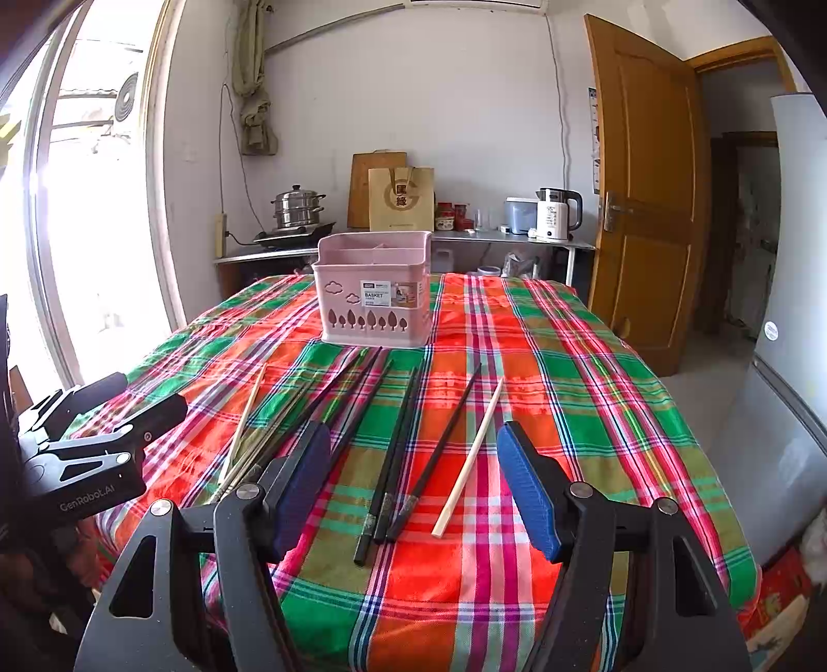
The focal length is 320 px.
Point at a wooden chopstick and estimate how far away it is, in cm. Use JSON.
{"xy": [443, 519], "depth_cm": 18.9}
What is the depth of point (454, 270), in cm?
170.8
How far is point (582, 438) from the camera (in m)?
0.25
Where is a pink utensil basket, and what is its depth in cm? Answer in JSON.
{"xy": [371, 278], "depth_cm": 38.4}
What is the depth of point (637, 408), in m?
0.27
